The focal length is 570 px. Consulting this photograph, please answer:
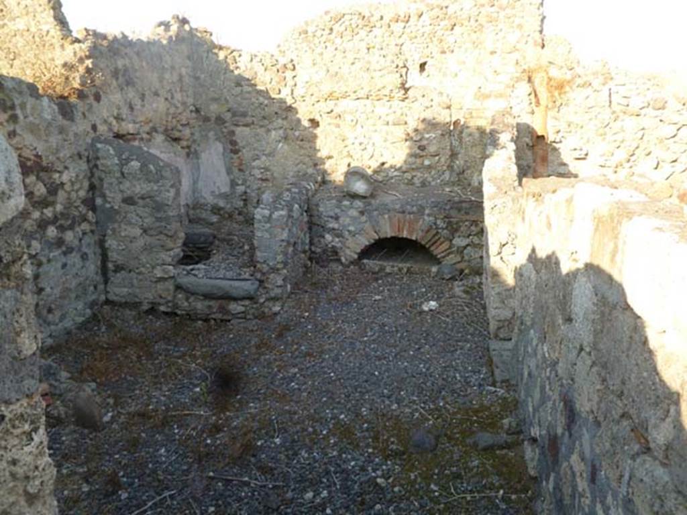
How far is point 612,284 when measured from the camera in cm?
175

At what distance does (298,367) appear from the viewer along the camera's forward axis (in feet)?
15.5

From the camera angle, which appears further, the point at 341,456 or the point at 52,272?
the point at 52,272

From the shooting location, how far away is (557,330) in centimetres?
260

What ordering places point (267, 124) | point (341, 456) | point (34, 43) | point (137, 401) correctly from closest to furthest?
point (341, 456)
point (137, 401)
point (34, 43)
point (267, 124)

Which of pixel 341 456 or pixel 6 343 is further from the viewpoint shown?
pixel 341 456

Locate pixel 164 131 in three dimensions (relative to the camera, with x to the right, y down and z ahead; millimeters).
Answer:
(-2297, -1619, 7234)

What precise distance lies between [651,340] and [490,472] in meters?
2.18

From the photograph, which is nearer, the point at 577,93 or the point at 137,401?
the point at 137,401

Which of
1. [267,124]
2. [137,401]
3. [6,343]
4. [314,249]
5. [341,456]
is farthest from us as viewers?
[267,124]

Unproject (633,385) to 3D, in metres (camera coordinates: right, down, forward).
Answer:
(0.80, 0.35, 1.56)

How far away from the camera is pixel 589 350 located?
203cm

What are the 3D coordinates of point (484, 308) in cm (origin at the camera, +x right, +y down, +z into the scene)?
(142, 52, 569)

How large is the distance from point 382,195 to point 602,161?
3464mm

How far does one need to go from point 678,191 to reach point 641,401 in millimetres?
1234

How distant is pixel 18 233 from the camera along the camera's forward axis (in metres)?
1.62

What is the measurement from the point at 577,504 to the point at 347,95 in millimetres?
7304

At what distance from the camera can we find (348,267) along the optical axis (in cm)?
712

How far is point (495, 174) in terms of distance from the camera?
5.47 m

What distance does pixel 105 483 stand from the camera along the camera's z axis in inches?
131

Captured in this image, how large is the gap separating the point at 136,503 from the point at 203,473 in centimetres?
41

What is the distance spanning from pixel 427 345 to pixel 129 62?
15.0ft

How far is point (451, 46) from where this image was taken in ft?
27.7
